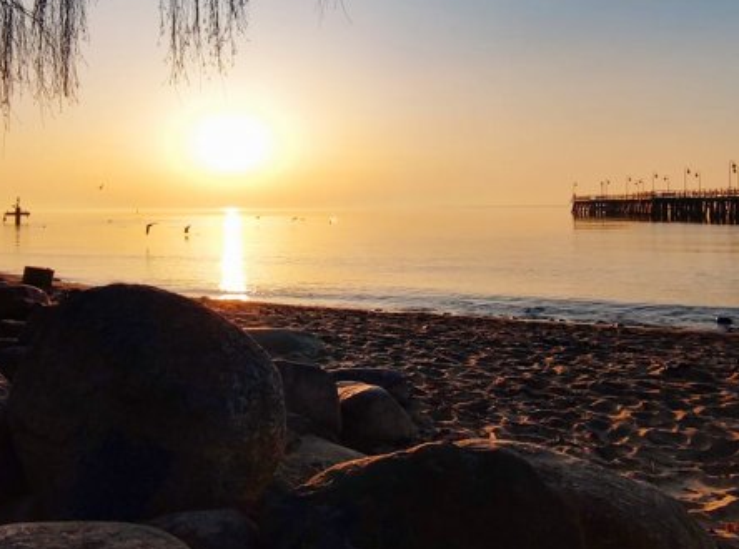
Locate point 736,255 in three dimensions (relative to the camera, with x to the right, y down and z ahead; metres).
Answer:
(17.26, -1.09, 42.43)

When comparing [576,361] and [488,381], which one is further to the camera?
[576,361]

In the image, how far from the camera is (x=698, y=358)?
12.3 meters

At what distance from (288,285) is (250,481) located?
2640 cm

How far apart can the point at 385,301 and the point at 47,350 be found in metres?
20.0

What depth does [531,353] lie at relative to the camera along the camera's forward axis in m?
12.4

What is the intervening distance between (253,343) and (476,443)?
3.42 ft

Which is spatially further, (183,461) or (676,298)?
(676,298)

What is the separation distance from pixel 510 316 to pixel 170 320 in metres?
16.1

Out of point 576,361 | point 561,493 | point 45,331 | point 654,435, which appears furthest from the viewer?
point 576,361

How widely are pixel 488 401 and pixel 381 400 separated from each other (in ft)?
8.94

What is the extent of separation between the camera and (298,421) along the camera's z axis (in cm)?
518

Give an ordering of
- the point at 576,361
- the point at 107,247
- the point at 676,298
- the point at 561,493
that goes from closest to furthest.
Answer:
1. the point at 561,493
2. the point at 576,361
3. the point at 676,298
4. the point at 107,247

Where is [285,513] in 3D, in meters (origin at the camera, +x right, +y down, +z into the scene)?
(-0.31, 0.83, 3.07)

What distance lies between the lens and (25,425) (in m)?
3.40

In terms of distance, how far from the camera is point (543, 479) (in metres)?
2.97

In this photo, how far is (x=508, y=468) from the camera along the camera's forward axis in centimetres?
298

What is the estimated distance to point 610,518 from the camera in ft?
9.68

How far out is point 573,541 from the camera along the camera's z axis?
2890mm

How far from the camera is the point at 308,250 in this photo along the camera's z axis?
56.2 meters

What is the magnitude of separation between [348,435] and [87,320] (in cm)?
280

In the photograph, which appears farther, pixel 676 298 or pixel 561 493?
pixel 676 298

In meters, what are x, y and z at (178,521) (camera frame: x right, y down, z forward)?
(-0.65, 0.83, 2.90)
